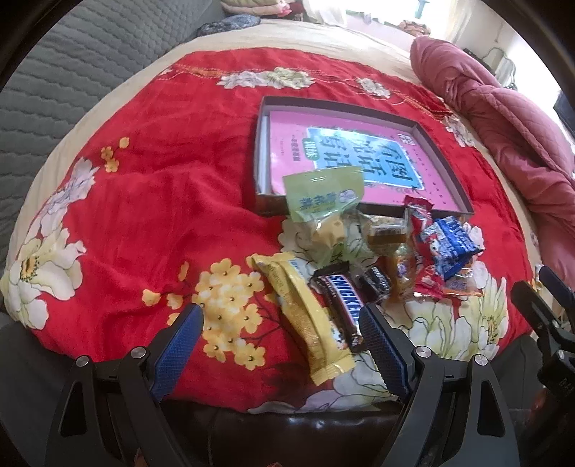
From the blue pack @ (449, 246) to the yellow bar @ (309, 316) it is 0.168m.
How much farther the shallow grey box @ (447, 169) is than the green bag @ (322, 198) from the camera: 0.085m.
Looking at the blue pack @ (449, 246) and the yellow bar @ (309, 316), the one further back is the blue pack.
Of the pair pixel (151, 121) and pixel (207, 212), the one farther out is pixel (151, 121).
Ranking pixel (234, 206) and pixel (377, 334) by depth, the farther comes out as pixel (234, 206).
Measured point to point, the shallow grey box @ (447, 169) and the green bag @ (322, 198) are 0.265m apart.
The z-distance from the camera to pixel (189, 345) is 0.092m.
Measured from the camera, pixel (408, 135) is 0.341m away.
